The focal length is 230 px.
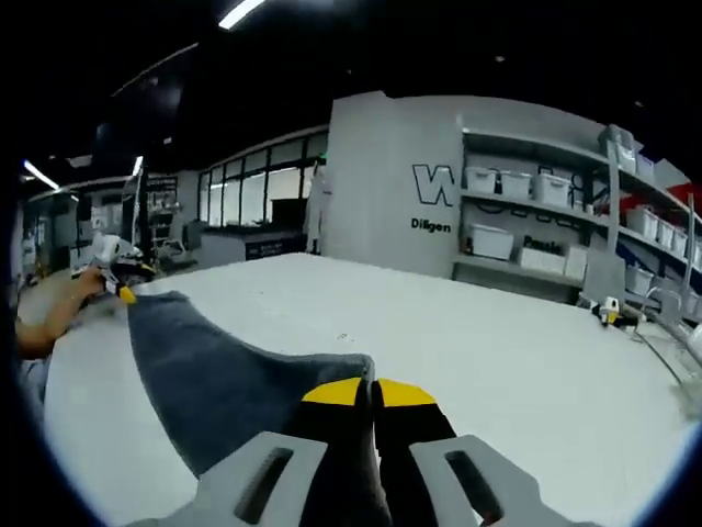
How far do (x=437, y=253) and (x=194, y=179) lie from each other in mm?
7187

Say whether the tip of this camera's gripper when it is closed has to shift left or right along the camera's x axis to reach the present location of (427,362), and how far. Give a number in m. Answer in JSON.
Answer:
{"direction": "right", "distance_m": 0.092}

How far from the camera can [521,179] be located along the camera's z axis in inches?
60.72

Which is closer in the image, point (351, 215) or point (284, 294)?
point (284, 294)

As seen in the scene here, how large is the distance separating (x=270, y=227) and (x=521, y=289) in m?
2.989

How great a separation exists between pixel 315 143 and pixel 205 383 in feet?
13.764

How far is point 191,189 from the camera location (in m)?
5.342

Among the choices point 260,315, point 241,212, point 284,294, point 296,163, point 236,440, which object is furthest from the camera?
point 241,212

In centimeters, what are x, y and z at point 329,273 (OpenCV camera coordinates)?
(-12.7, 0.1, 85.5)

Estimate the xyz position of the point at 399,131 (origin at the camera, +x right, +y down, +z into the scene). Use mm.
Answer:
(431, -1717, 2401)

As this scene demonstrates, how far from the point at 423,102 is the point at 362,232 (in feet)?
6.058

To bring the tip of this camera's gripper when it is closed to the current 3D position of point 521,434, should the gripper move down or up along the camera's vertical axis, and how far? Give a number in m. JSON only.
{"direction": "down", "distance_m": 0.141}

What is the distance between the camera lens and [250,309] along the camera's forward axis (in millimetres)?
494

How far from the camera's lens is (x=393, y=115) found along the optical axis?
7.810ft

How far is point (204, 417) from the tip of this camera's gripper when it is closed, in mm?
210

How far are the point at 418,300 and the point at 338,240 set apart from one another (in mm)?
2403

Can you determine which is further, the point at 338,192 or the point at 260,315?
the point at 338,192

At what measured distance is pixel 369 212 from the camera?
275.4 cm

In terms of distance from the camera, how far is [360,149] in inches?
102.39

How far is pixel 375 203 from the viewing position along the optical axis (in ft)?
8.893

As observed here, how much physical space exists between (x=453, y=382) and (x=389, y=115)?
2988mm

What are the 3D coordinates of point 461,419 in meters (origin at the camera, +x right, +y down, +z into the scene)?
(0.119, 0.180, 0.226)

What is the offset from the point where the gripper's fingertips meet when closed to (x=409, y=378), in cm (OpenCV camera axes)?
(5.6, 9.8, 18.6)

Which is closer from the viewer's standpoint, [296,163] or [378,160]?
[378,160]

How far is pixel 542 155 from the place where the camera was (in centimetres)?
155.3

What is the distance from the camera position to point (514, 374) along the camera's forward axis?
0.303 m

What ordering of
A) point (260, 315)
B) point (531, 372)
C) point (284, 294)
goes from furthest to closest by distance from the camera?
point (284, 294) → point (260, 315) → point (531, 372)
